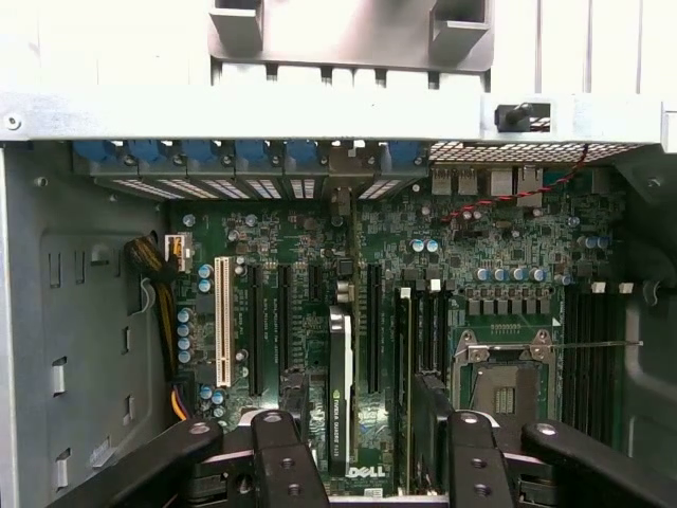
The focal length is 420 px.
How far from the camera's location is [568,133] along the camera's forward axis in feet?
0.468

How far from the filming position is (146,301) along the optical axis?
24.0 cm

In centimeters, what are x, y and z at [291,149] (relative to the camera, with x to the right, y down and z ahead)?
(-1.8, -4.4, 16.6)

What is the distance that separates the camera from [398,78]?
30.7cm

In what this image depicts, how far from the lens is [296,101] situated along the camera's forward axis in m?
0.135

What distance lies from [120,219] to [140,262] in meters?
0.027

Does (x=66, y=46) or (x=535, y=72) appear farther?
(x=535, y=72)

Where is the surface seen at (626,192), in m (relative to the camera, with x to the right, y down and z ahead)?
(0.211, -0.049, 0.300)

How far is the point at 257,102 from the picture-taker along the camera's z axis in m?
0.135

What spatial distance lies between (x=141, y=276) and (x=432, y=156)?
0.183m

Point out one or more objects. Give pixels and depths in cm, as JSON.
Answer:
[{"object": "motherboard", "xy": [488, 265], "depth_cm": 29.5}, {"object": "blue slot clips", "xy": [254, 155], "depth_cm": 16.7}, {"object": "empty processor socket", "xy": [507, 396], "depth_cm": 29.8}]

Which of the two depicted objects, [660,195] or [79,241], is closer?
[79,241]

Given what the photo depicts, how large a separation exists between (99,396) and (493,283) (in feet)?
0.819

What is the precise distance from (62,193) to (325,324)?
0.576 feet

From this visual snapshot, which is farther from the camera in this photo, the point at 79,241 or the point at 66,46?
the point at 66,46

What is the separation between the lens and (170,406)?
0.941ft

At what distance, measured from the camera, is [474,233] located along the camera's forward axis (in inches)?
11.02

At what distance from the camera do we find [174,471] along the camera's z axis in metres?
0.084
